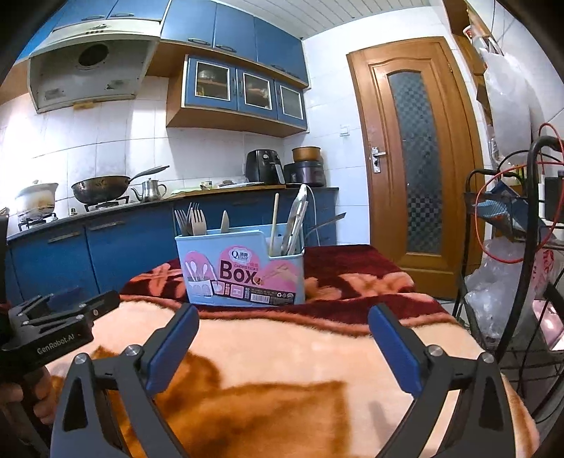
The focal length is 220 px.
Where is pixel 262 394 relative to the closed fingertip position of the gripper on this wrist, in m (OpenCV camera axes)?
(-0.018, 0.083, 0.013)

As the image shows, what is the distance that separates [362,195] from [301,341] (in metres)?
1.498

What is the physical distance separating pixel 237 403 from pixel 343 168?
1.678 metres

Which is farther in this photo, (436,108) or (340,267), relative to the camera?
(436,108)

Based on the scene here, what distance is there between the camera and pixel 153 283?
0.398 metres

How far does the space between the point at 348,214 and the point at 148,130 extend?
1.566 metres

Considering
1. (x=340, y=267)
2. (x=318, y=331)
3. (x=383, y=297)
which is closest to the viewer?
(x=318, y=331)

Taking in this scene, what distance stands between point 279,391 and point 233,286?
0.575 ft

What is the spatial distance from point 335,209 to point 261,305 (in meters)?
1.503

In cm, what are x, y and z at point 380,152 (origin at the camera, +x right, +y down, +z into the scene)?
(65.4, -61.9, 125.3)

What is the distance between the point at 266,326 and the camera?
0.243 metres

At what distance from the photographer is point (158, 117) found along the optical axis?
1.066 meters

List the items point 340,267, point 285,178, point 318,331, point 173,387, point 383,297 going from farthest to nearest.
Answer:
point 285,178 → point 340,267 → point 383,297 → point 318,331 → point 173,387

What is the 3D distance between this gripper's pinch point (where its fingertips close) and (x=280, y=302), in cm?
17.4

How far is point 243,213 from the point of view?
1052 mm

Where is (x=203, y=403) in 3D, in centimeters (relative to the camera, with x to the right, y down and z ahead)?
(-6.3, 12.6, 12.9)

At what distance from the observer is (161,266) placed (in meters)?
0.512

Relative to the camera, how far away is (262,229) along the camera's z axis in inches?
13.25

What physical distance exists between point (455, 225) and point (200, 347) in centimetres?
148.8

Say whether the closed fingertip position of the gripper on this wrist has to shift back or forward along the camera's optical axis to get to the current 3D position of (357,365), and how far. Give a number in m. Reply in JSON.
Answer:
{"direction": "forward", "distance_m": 0.033}

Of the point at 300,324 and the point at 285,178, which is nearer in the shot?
the point at 300,324

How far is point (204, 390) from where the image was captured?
0.144m

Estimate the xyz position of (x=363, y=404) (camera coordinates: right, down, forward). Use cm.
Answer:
(5.9, 11.8, 11.9)

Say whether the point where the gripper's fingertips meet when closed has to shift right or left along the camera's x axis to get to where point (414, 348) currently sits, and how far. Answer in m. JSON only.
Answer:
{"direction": "right", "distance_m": 0.052}

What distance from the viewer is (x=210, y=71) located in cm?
97.3

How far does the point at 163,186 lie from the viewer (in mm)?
1133
